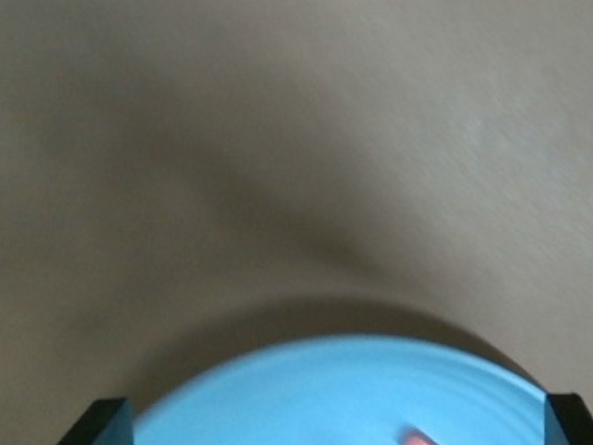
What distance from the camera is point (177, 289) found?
9.52 inches

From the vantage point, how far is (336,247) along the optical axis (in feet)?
0.774

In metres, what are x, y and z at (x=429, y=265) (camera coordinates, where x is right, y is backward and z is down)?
(0.045, -0.235, 0.015)

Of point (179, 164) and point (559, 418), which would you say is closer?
point (559, 418)

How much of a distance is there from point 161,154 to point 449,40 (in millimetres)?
102

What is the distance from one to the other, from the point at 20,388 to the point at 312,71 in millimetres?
144

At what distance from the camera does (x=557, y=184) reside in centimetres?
22.7

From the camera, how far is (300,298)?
24.0cm

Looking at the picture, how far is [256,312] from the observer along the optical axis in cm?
24.1

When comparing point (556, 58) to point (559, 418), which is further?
point (556, 58)

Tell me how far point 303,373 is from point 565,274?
94mm

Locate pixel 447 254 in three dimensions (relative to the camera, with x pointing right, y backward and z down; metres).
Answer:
(0.051, -0.234, 0.011)

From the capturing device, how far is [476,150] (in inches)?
8.94

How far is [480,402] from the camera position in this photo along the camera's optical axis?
233mm

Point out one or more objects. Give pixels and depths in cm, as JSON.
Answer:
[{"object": "blue plate", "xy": [309, 436], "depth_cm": 24.2}]

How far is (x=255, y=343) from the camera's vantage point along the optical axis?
0.243 metres

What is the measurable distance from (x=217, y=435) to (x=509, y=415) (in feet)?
0.315
